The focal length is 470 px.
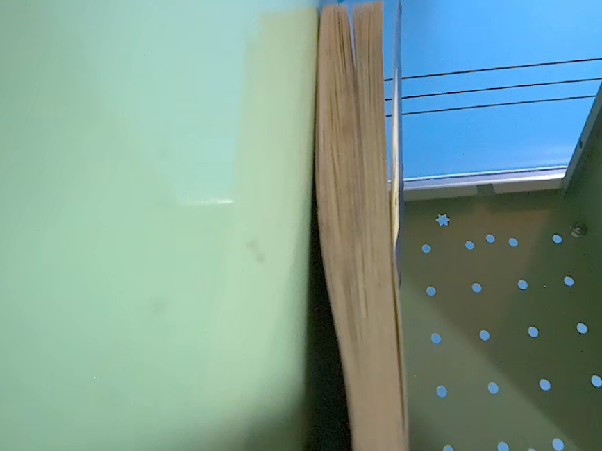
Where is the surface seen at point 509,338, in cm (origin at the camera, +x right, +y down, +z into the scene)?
(12.8, 6.5, 27.0)

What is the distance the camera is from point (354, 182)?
3.85 inches

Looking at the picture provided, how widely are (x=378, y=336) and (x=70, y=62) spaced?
62 millimetres

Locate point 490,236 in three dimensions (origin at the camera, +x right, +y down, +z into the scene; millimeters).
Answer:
(132, 7, 306)

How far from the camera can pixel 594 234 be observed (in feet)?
0.911

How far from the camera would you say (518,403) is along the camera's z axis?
25.1 cm

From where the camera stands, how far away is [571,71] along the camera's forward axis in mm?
519

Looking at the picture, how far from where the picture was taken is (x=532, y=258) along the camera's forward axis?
0.956 ft

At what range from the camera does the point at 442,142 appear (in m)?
0.672

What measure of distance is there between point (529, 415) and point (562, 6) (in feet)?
1.267

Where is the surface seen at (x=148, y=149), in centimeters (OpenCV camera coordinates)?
(-1.4, -0.7, 4.7)

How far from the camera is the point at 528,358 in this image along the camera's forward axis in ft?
0.858

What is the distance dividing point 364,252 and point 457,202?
0.834ft

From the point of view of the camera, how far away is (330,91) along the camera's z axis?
109 millimetres

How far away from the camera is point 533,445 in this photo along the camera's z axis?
23.8 centimetres

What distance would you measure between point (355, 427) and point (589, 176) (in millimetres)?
272

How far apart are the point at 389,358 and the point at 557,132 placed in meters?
0.681

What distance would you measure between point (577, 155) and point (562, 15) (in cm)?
25.2
